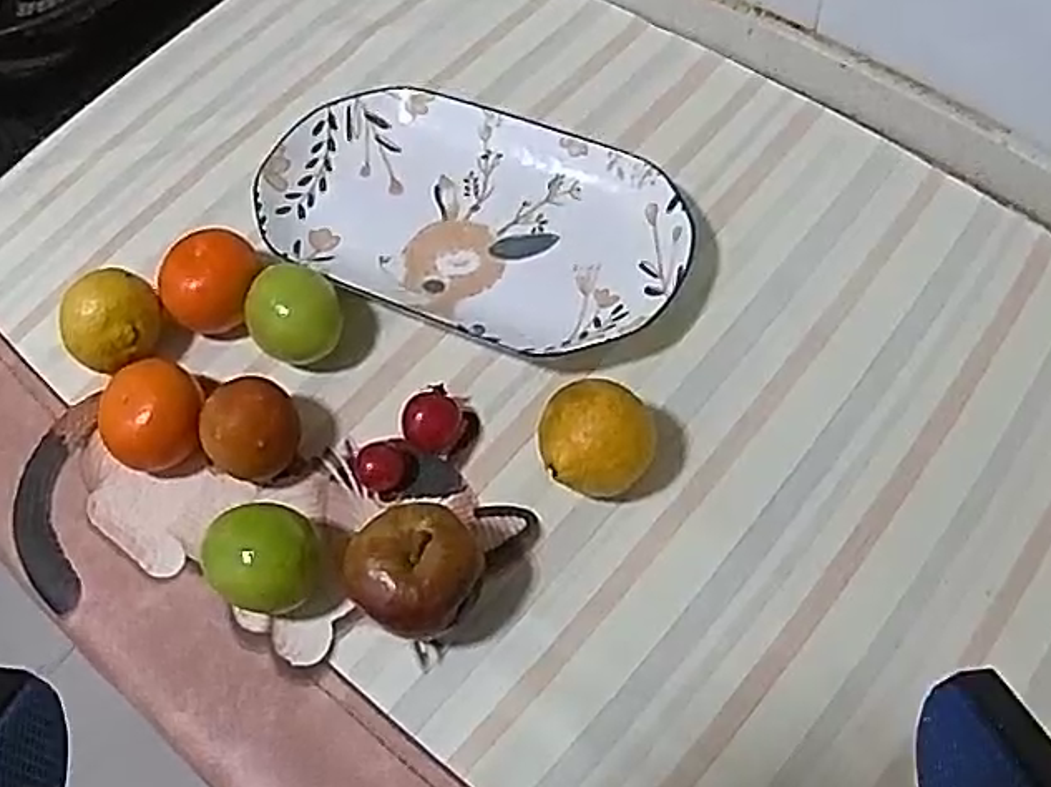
Could you work out how the orange near (208, 271) must move to reach the green apple near (263, 557), in terms of the camera's left/right, up/down and forward/back? -> 5.3 centimeters right; 14.7 centimeters down; 9.2 centimeters back.
Getting the yellow lemon-like fruit near (595, 435) to the green apple near (263, 557) means moving it which way on screen, right or left? -> Left.
Direction in the image for moving the orange near (208, 271) to the yellow lemon-like fruit near (595, 435)? Answer up or down. -> Down.
Is the width of the yellow lemon-like fruit near (595, 435) greater than 2 centimeters? Answer yes or no. -> Yes.
